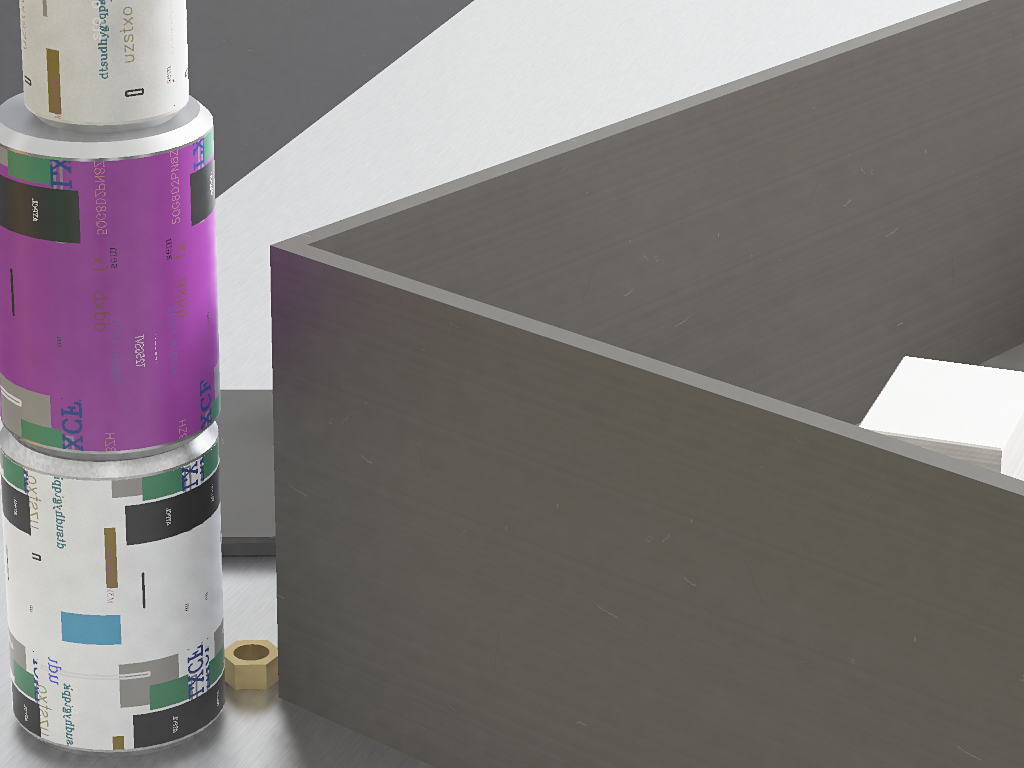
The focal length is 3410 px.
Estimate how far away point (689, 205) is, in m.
1.298
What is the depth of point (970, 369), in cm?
130.2
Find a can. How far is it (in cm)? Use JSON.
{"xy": [114, 596], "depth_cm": 113.5}
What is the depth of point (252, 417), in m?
1.416
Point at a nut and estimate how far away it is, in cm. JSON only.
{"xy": [251, 664], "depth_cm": 120.5}
